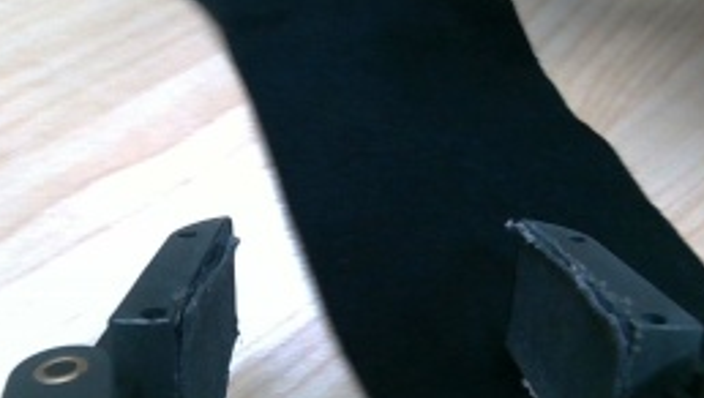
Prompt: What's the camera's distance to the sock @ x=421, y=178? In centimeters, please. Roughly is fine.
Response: Around 15 cm.

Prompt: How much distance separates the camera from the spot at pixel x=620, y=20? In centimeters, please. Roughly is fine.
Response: Around 19 cm.

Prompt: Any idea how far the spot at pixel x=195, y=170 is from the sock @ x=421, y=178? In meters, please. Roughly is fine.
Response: I get 0.05 m.

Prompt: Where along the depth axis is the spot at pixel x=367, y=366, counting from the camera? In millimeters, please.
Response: About 119 mm from the camera.

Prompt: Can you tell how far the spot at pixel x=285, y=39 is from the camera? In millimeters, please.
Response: I'd say 167 mm.

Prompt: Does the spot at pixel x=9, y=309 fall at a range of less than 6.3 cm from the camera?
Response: Nope.

